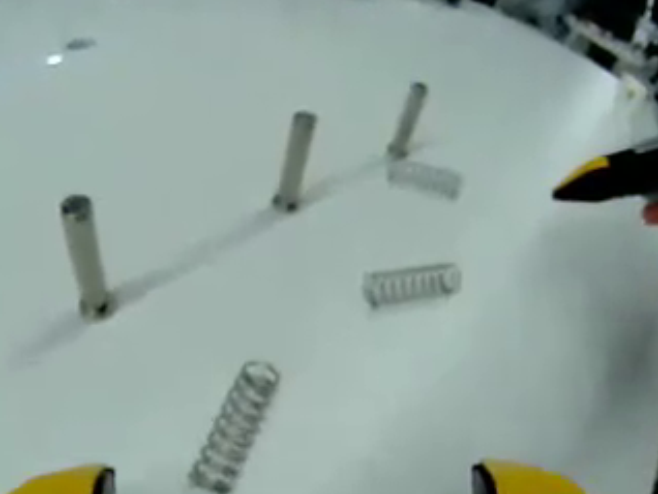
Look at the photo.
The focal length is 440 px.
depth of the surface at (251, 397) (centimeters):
15.9
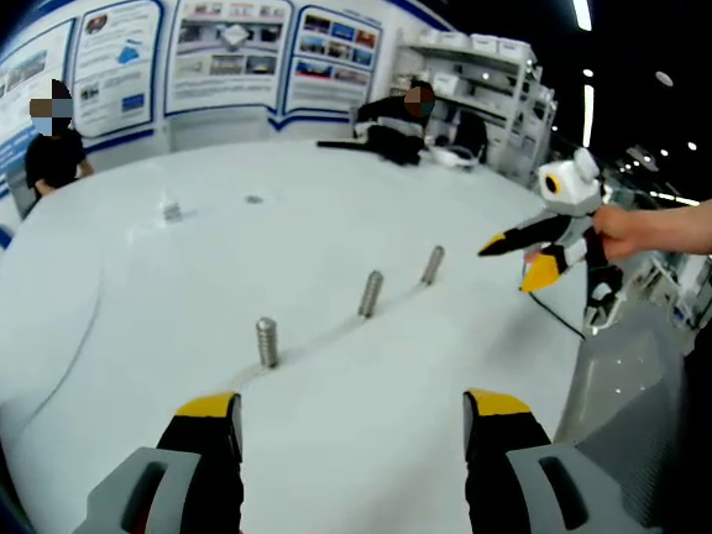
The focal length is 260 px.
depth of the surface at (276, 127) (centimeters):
198.7
